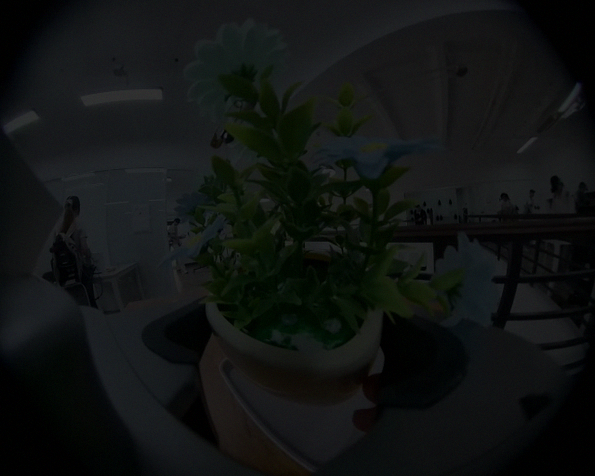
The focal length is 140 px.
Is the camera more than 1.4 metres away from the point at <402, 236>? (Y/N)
N
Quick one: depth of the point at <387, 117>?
The camera is 2.70 metres from the point at <387, 117>.
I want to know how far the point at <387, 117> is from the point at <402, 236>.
Roughly 4.25 metres in a straight line.
